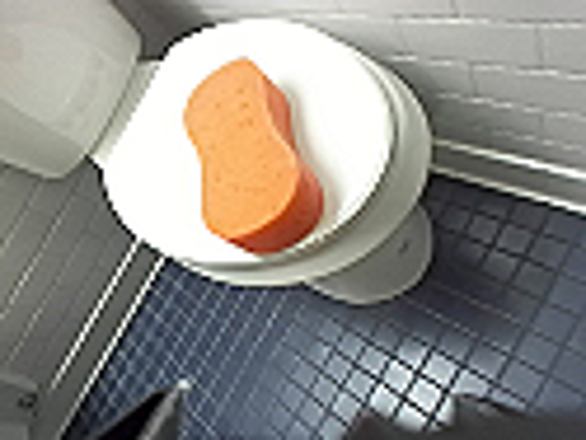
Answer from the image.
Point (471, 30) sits 503 millimeters from the camera.
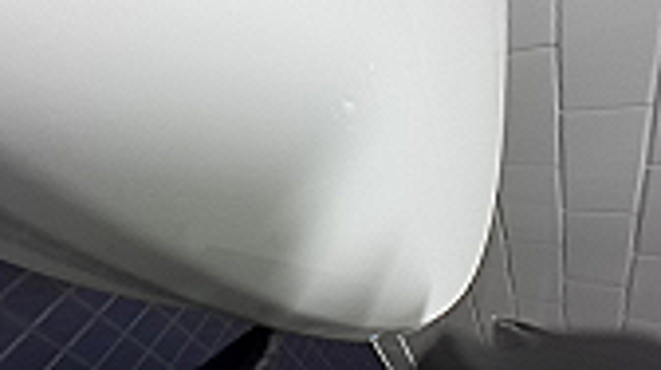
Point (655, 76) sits 329 millimeters from the camera.
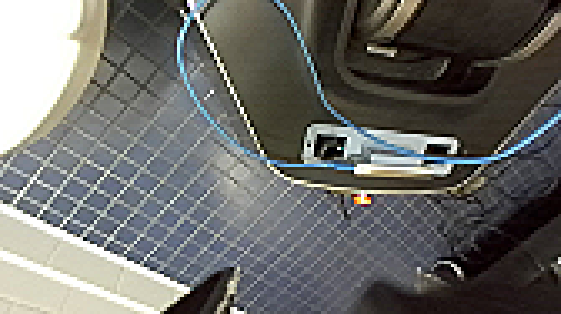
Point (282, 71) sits 324 millimeters from the camera.
